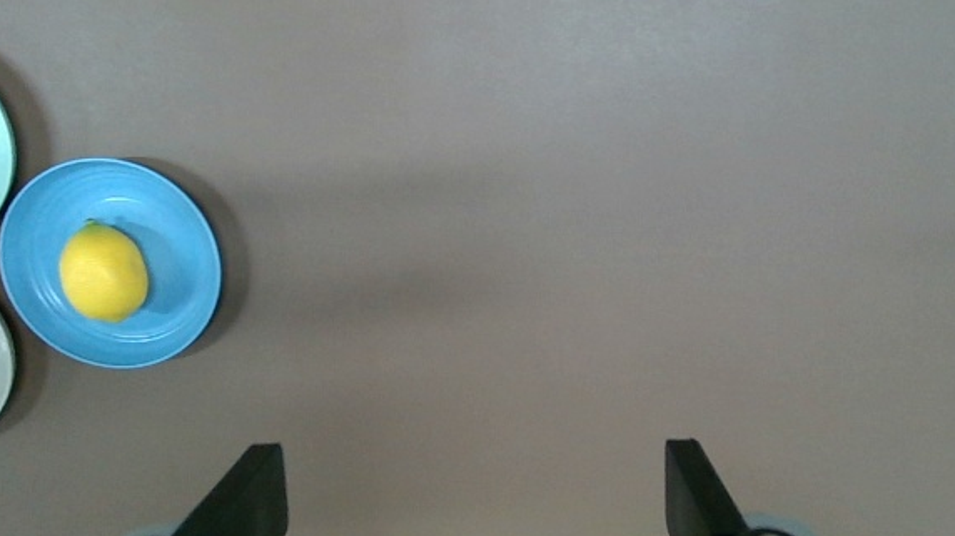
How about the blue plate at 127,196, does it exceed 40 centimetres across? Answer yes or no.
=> no
